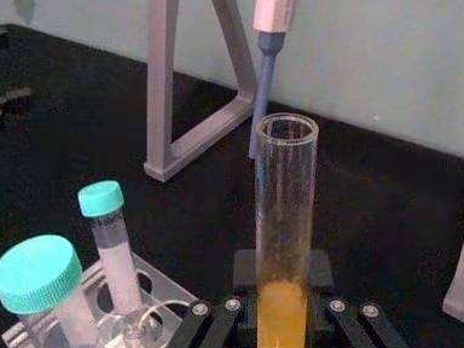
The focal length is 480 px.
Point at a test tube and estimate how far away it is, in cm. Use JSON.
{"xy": [284, 177], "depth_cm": 12.3}
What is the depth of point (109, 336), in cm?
24.6
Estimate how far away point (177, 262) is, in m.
0.356
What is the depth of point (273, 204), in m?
0.127
